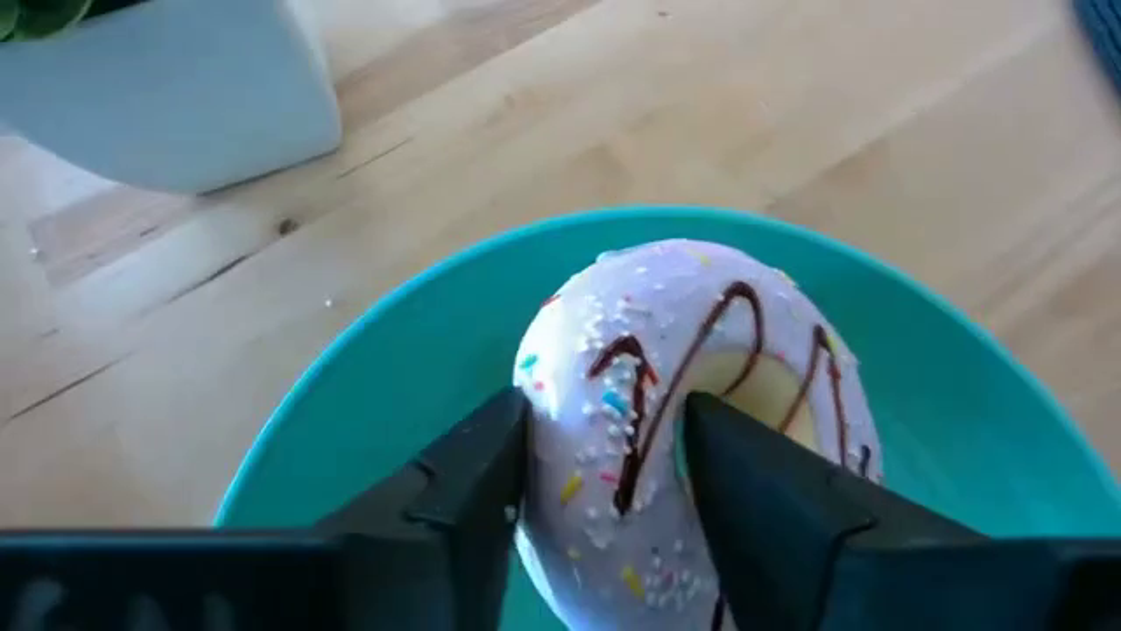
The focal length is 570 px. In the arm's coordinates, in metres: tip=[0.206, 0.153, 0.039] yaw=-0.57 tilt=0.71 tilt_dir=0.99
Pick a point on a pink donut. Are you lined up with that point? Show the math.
Pink donut: pixel (675, 312)
Where the gripper would land if lowered straight down: (616, 420)
Error right in the image ≈ 0.009 m
Error up in the image ≈ 0.015 m
Image right, in the arm's axes = (cos(yaw), sin(yaw)) = (cos(-0.57), sin(-0.57)) = (0.842, -0.540)
Image up, in the arm's axes = (-sin(yaw), cos(yaw)) = (0.540, 0.842)
Move = error right * image right + error up * image up = 0.009 * (0.842, -0.540) + 0.015 * (0.540, 0.842) = (0.016, 0.008) m
New position = tip + move = (0.206, 0.153) + (0.016, 0.008) = (0.222, 0.161) m
Length of the move = sqrt(0.016^2 + 0.008^2) = 0.018 m
Lined up (within 0.02 m)? 0.018 < 0.02, so yes
